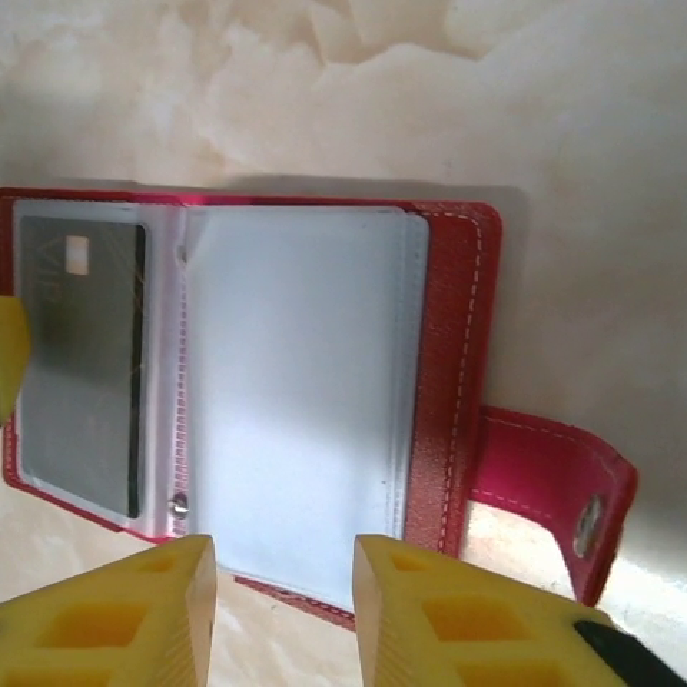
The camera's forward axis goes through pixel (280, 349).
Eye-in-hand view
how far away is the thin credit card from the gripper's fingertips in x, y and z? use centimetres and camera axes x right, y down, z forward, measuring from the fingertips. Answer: (-6.0, -6.0, 7.2)
